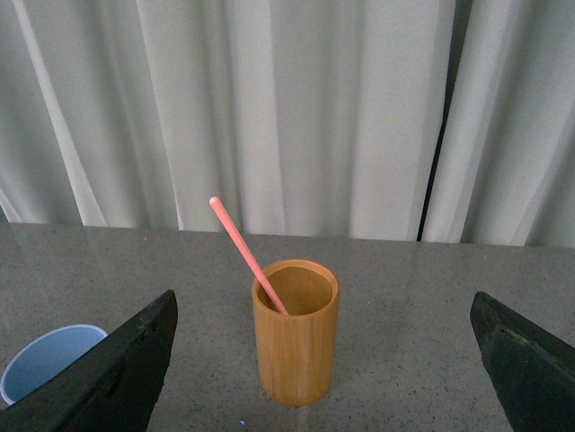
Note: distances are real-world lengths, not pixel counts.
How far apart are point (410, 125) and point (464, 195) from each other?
15.3cm

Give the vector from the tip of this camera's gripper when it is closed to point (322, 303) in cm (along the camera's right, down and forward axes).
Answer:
(2.6, 6.1, 26.2)

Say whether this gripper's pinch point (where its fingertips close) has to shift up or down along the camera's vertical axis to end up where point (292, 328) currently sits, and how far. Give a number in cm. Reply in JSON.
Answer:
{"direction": "down", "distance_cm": 6.8}

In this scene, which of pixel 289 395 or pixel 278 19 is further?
pixel 278 19

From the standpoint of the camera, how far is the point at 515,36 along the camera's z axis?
1.488ft

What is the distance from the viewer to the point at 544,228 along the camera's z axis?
61.2cm

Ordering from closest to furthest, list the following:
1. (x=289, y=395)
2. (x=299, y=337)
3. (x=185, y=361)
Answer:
(x=299, y=337) < (x=289, y=395) < (x=185, y=361)

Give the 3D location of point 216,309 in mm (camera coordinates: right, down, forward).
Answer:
(-97, 119, 483)

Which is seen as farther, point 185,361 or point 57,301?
point 57,301

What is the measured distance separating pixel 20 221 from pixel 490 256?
34.17 inches

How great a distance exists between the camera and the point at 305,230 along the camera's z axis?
64.1 cm

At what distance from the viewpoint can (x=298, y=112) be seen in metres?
0.522

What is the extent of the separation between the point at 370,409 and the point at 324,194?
1.151ft

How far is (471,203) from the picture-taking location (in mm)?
606

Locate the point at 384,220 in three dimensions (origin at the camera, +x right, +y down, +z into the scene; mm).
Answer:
(165, -1, 609)

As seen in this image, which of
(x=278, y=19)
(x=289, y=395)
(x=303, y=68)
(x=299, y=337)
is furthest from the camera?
(x=303, y=68)

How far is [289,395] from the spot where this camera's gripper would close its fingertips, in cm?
29.3

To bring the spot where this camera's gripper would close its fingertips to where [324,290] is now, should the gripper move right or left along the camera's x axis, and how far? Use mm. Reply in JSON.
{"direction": "right", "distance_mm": 28}

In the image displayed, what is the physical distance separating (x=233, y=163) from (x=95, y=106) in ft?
0.751

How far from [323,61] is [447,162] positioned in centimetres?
24.0

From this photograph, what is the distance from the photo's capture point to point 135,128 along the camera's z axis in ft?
2.017

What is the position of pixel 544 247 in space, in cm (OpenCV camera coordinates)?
(43.3, 4.6, 59.8)

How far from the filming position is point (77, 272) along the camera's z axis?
0.557 metres

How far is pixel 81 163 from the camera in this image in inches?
23.51

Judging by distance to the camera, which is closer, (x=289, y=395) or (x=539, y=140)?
(x=289, y=395)

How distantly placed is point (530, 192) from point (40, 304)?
74.1 centimetres

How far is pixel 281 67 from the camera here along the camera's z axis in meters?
0.482
